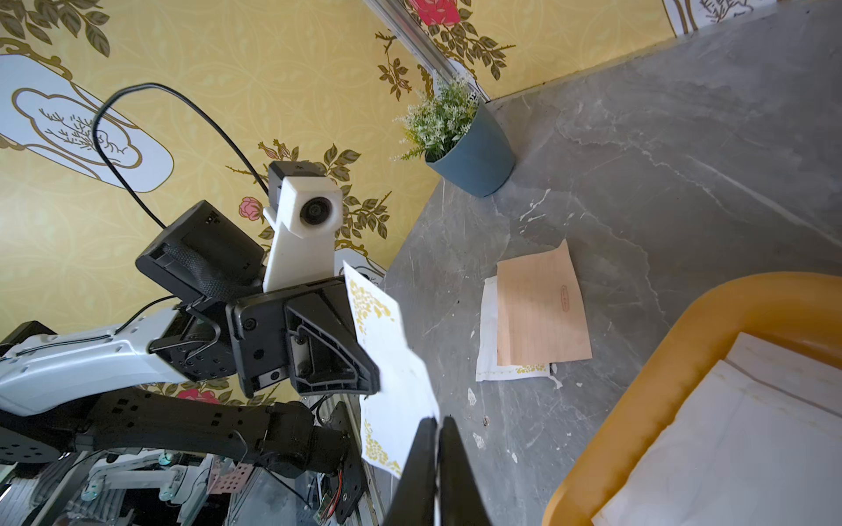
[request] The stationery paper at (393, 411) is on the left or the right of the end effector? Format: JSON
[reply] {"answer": "left"}
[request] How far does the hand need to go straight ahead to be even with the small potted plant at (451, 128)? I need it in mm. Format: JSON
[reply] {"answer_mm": 436}
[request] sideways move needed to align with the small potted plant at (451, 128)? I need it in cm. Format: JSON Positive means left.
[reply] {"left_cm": -2.9}
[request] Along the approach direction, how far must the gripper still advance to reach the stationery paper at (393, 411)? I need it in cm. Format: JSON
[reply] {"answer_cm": 5.1}
